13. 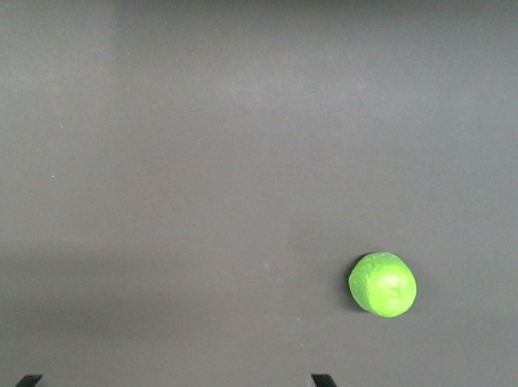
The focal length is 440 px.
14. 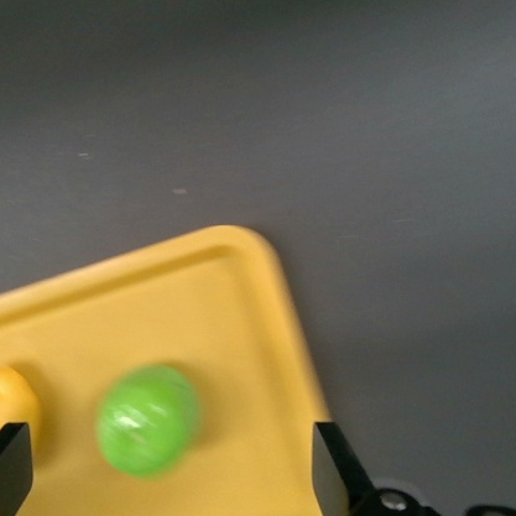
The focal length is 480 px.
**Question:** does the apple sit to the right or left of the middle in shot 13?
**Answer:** right

